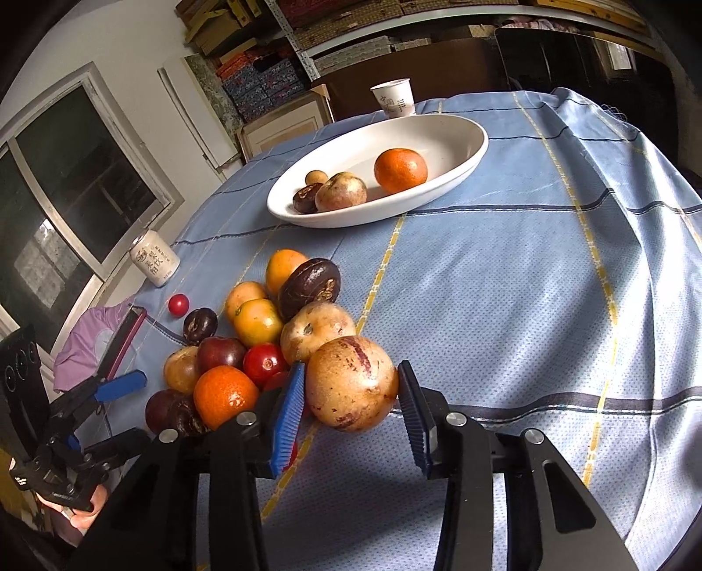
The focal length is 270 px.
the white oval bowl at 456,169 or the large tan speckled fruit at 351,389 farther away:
white oval bowl
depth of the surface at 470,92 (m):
0.849
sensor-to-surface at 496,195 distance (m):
0.201
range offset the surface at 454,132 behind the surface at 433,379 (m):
0.134
